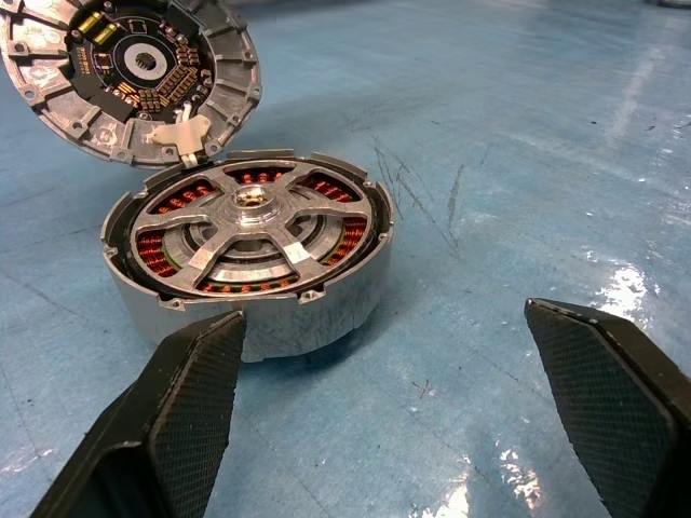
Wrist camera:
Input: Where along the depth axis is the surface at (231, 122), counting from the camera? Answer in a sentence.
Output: The estimated depth of the surface at (231, 122) from the camera is 7.0 inches.
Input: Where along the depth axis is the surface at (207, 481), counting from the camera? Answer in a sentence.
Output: The estimated depth of the surface at (207, 481) from the camera is 3.2 inches.
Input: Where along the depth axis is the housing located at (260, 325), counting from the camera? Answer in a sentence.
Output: The estimated depth of the housing located at (260, 325) from the camera is 4.4 inches.
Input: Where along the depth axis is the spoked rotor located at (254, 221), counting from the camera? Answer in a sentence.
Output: The estimated depth of the spoked rotor located at (254, 221) from the camera is 5.3 inches.
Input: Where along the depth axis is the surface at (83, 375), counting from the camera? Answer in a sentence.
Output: The estimated depth of the surface at (83, 375) from the camera is 5.0 inches.
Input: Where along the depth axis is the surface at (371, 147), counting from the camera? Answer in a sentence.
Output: The estimated depth of the surface at (371, 147) from the camera is 10.2 inches.
